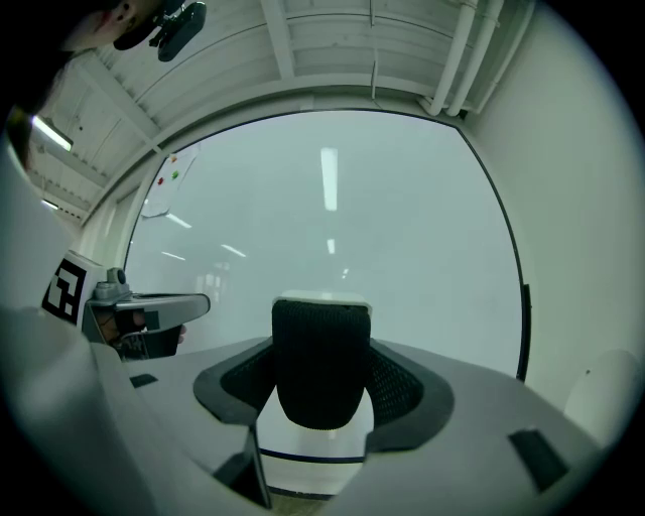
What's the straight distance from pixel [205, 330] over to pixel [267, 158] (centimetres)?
40.3
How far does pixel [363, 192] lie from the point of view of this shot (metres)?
0.280
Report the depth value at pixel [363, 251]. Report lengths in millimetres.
252
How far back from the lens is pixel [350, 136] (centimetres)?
32.7
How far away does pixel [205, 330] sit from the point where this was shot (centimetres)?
23.2
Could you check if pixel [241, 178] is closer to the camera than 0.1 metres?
no
